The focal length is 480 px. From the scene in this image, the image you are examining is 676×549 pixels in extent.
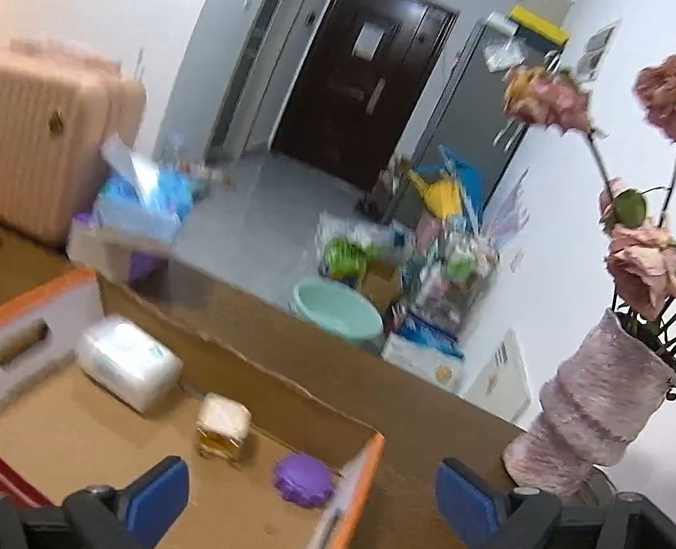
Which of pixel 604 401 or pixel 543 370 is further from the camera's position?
pixel 543 370

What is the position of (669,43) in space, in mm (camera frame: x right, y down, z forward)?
(1003, -754, 1072)

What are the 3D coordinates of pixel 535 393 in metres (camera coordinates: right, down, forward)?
(0.497, 0.281, 1.095)

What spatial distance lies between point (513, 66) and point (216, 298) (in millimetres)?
2643

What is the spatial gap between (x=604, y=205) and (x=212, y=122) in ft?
10.855

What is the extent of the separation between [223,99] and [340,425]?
3378mm

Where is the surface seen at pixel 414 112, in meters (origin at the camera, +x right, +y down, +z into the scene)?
(0.729, -1.574, 4.373)

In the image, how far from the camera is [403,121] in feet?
14.480

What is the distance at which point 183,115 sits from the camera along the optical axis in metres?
2.866

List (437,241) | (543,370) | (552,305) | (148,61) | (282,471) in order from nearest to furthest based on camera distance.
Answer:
(282,471) → (543,370) → (552,305) → (437,241) → (148,61)

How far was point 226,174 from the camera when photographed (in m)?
3.671

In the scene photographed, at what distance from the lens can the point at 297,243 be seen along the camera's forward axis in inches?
121.19

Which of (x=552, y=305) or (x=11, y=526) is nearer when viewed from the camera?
(x=11, y=526)

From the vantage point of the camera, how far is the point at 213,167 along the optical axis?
3.706 meters

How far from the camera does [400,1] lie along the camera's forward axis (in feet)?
13.155

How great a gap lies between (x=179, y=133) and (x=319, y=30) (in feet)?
7.002

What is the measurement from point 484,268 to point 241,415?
1.713 m

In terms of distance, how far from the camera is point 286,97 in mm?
4505

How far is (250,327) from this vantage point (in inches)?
23.11

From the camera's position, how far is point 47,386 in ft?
1.196

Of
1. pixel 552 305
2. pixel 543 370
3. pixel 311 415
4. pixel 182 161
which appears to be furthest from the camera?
pixel 182 161

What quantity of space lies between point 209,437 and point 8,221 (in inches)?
17.05

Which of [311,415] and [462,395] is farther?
[462,395]
